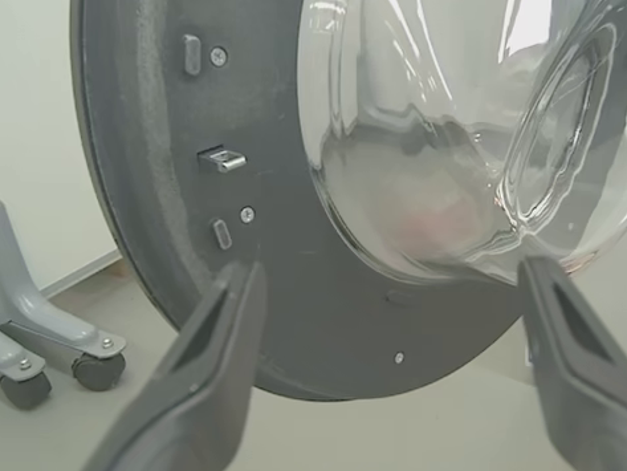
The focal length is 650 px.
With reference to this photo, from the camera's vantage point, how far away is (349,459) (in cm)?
64.4

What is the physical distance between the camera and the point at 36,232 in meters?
1.039

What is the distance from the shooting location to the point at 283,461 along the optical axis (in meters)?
0.646

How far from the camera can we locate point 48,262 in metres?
1.062

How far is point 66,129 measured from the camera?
1.028 m

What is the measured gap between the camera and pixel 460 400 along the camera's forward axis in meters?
0.706

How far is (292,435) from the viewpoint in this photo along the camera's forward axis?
671mm

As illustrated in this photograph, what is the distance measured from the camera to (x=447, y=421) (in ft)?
2.233
